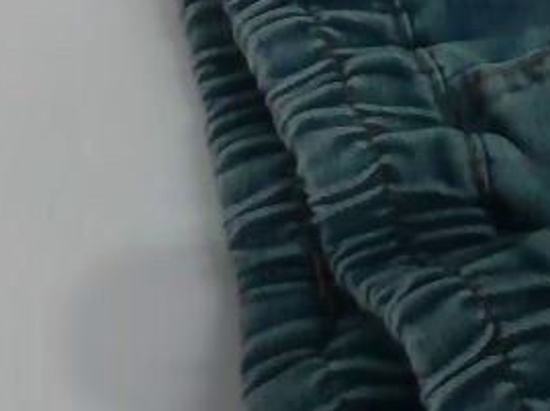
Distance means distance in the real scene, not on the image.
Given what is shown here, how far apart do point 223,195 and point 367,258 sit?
40 millimetres

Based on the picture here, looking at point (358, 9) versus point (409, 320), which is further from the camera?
point (358, 9)

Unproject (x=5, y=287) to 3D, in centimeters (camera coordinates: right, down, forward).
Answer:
(-5.7, 1.7, 27.4)

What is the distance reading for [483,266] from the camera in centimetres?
24.2

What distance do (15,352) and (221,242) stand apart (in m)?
0.05

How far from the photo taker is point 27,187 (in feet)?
0.93

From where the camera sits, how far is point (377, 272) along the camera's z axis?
0.25 m

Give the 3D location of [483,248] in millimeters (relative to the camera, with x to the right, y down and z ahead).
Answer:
(43, 9, 253)

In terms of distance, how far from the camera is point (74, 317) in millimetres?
271

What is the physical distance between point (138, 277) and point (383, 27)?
0.260 feet

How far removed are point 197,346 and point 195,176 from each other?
39 millimetres

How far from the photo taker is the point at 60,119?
11.38 inches

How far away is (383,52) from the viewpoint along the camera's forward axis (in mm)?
282

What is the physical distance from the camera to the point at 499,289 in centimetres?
23.9

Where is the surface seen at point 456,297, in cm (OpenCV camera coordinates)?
(3.5, 1.8, 23.8)

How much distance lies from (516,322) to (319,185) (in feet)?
0.17

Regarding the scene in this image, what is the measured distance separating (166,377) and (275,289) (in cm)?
2.9

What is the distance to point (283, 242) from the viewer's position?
0.883 feet

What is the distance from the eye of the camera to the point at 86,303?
0.893 ft
